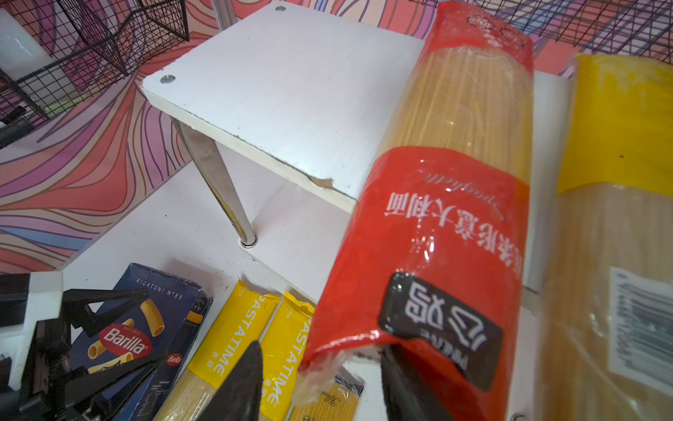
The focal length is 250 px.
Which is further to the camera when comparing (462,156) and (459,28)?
(459,28)

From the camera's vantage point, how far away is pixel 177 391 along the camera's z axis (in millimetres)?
346

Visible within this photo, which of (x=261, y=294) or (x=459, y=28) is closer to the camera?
(x=459, y=28)

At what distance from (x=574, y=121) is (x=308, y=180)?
173 mm

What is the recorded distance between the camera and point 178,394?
0.34m

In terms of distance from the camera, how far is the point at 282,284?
1.521ft

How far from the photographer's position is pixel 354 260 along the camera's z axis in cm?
9.5

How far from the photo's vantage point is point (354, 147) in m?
0.17

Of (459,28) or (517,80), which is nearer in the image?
(517,80)

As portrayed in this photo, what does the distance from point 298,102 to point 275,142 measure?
0.146 feet

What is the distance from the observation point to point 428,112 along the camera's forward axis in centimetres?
14.0

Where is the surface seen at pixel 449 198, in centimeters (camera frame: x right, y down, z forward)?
(4.5, -0.5, 10.4)

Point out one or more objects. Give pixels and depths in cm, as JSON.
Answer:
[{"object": "red-ended bag", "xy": [436, 222], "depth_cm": 9.7}, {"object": "shelf", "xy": [285, 90], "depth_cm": 20.0}]

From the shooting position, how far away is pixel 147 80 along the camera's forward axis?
0.660ft

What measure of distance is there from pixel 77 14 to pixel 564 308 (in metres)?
0.67

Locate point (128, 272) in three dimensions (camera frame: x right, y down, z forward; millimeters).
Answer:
(-353, 98, 388)

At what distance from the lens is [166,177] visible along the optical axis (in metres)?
0.64

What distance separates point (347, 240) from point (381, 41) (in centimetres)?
22.2
